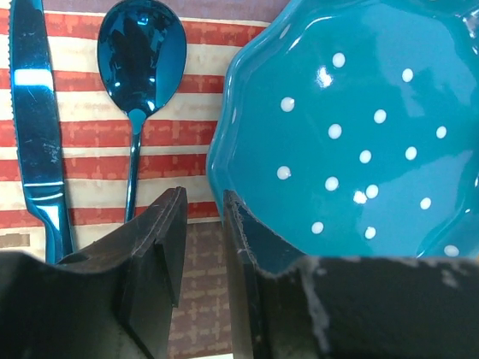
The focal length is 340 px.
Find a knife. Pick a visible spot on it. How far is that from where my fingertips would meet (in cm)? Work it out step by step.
Where the fingertips would meet: pixel (202, 193), depth ≈ 15.0 cm
Knife: pixel (32, 80), depth ≈ 15.3 cm
Forward = object depth - fingertip depth = 15.3 - 15.0 = 0.3 cm
Right of the fingertips ≈ -7.9 cm
Down from the fingertips ≈ -5.1 cm
Total distance = √(forward² + right² + down²) = √(0.3² + (-7.9)² + (-5.1)²) = 9.4 cm
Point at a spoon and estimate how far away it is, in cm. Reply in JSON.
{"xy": [142, 40], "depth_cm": 13.9}
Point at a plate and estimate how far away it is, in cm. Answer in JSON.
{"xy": [347, 141], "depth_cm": 19.0}
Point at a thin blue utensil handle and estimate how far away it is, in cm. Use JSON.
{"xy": [136, 137], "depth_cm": 16.8}
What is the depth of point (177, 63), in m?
0.154
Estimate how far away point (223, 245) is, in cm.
19.2
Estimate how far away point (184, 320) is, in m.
0.196
